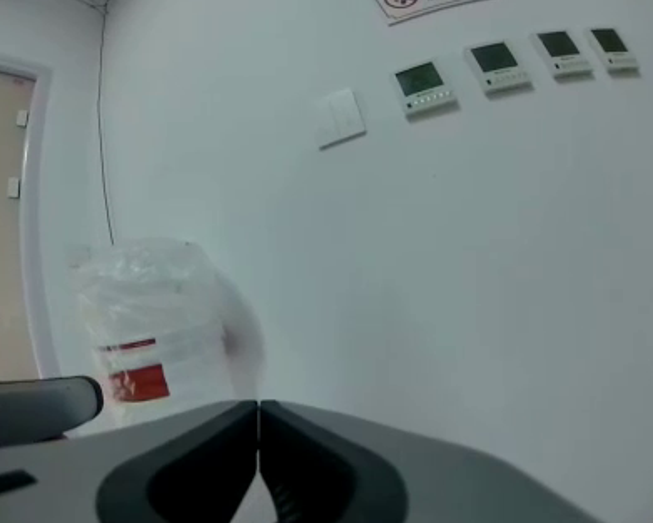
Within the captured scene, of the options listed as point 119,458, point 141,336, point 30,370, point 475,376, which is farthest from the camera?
point 30,370

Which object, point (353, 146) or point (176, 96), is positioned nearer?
point (353, 146)

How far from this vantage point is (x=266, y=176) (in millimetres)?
475

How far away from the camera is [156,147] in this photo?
586 millimetres

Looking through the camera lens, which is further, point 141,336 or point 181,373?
point 181,373

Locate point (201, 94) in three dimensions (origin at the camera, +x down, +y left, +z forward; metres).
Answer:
(-0.438, 0.293, 0.527)

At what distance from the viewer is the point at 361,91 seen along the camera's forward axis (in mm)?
412

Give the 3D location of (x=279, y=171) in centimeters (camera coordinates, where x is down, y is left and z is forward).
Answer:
(-17.4, 8.4, 46.6)

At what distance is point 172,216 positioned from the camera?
1.849ft

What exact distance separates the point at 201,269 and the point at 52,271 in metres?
0.770

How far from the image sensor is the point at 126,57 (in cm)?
66.7

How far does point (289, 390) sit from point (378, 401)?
0.174 meters

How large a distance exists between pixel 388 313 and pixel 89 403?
1.305 feet

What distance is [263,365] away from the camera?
19.20 inches

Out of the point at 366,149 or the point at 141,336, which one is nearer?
the point at 141,336

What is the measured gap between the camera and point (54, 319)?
0.533 m

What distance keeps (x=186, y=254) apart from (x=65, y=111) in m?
1.136

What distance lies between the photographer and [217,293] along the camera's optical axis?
0.521m

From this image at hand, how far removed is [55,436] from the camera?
58 mm

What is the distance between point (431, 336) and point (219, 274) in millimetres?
429

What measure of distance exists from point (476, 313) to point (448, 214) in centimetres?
15.1

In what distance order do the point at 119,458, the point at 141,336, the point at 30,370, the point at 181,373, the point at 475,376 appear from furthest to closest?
the point at 30,370, the point at 475,376, the point at 181,373, the point at 141,336, the point at 119,458

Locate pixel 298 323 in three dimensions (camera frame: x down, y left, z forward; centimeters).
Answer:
(11.5, 5.0, 46.2)
